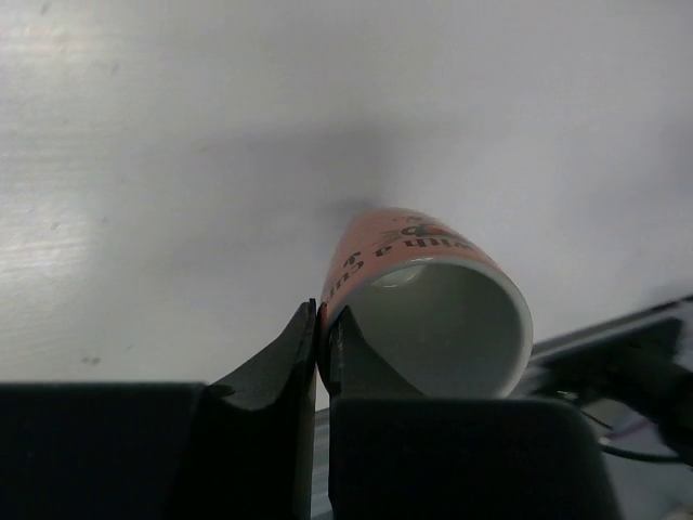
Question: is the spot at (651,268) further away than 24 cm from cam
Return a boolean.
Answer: True

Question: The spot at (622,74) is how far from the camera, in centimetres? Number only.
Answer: 33.3

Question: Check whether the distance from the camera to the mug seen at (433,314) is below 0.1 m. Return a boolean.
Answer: False

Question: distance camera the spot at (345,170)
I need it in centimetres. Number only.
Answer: 26.8

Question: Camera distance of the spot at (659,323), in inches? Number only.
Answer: 17.9

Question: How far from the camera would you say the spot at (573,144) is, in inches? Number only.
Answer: 13.2

